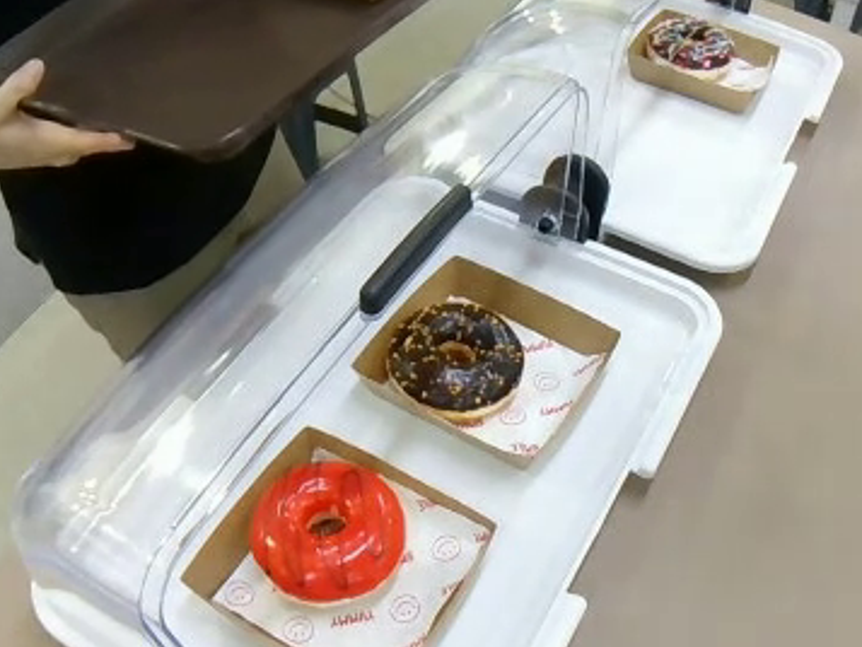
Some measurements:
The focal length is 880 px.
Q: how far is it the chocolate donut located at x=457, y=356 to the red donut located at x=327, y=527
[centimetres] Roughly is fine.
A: Best guess: 15 centimetres.
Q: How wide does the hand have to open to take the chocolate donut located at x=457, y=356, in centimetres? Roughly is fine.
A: My estimate is 9 centimetres.
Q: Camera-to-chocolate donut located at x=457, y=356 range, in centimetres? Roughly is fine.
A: The depth is 59 centimetres.
